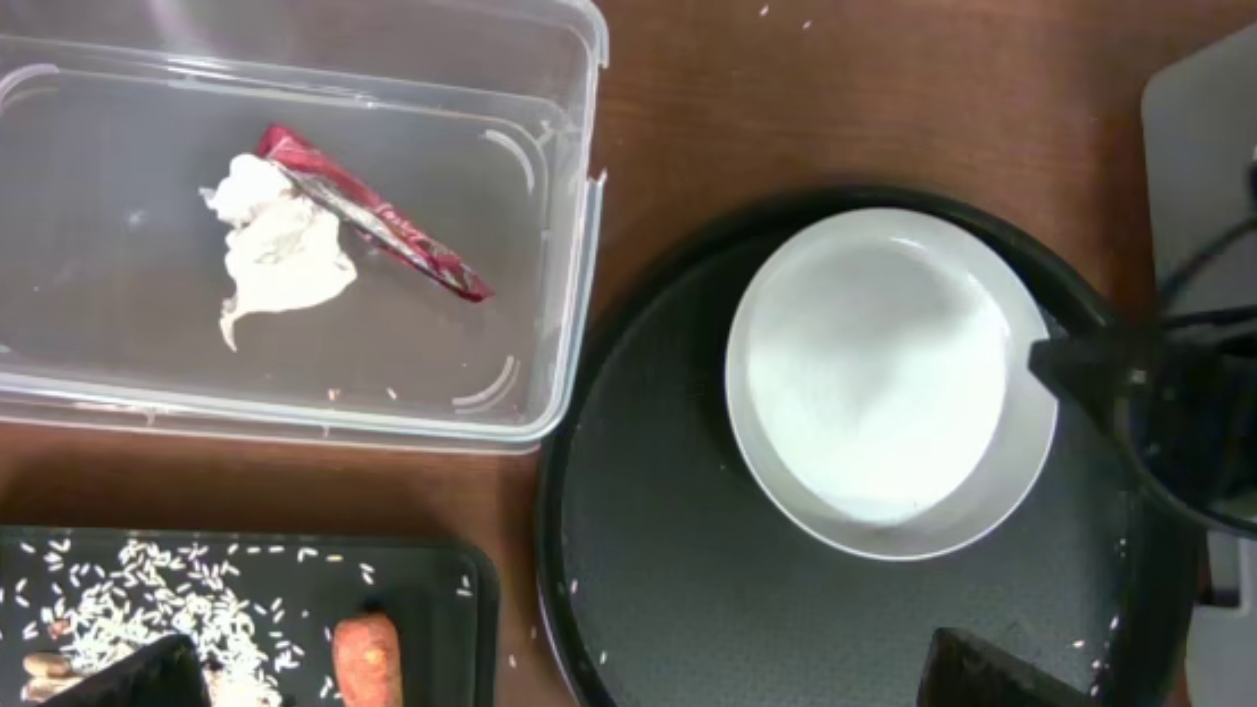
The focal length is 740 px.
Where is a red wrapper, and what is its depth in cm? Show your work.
Position in the image: (344, 194)
Edges: (264, 133), (478, 299)
Size in pixels = √((478 - 264)² + (299 - 133)²) = 271 px
True size ≈ 13.1 cm
Depth = focal length · true size / size in pixels = 740 · 13.1 / 271 = 35.8 cm
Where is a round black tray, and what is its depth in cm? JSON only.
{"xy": [742, 637], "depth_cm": 38.7}
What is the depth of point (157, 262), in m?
0.369
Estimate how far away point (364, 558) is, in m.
0.367
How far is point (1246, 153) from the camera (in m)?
0.390
